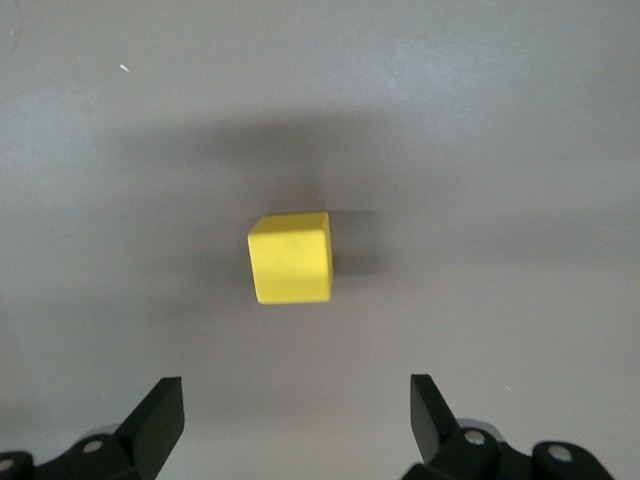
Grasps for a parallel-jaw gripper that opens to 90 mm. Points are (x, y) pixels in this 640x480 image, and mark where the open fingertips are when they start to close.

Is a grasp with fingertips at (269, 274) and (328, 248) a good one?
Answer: No

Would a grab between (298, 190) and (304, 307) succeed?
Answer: Yes

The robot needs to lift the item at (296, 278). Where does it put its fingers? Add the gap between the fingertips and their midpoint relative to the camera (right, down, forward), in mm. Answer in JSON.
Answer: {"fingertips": [[247, 256], [346, 249]], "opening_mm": 72, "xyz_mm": [-19, 8, 278]}

